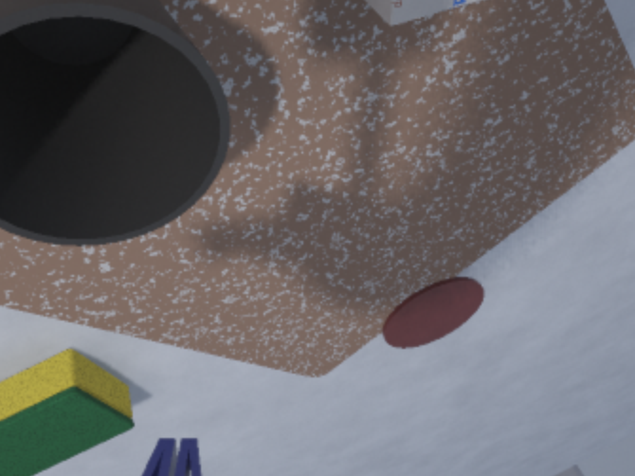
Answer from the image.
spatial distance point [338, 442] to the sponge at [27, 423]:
39.9 centimeters
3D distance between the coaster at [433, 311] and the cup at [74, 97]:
35.4 centimeters
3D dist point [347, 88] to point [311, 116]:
2.2 centimeters
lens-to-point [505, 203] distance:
40.1 centimeters
